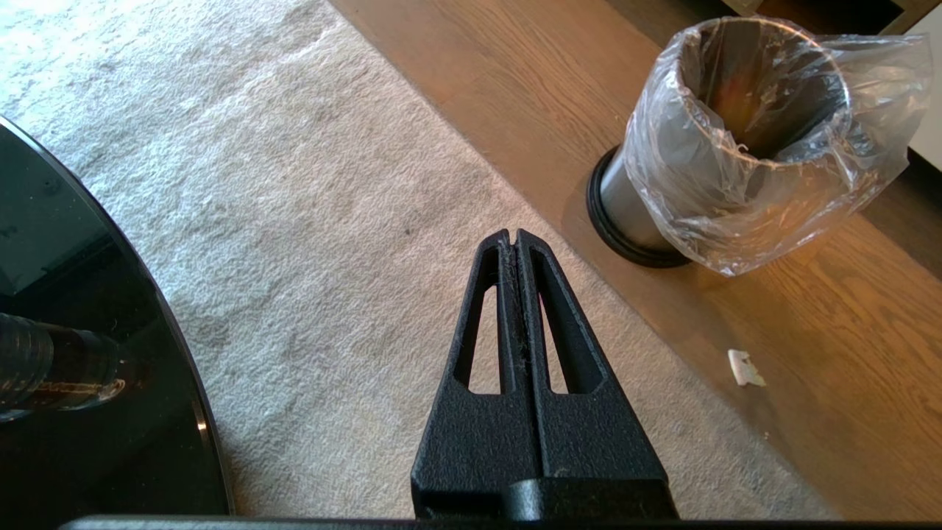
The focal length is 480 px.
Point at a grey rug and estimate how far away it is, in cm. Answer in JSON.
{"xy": [305, 203], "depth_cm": 80.3}
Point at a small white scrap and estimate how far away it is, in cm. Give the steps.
Position in the image: (747, 376)
Opposite edges: (731, 349), (752, 384)
Apparent size = √((752 - 731)² + (384 - 349)²) = 41 px
Actual size ≈ 6.0 cm
Depth = focal length · actual size / apparent size = 480 · 6.0 / 41 = 70.2 cm
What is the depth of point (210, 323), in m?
0.733
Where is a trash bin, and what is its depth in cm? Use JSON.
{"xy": [776, 116], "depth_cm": 59.0}
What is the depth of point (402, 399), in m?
0.712
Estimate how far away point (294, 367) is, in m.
0.718
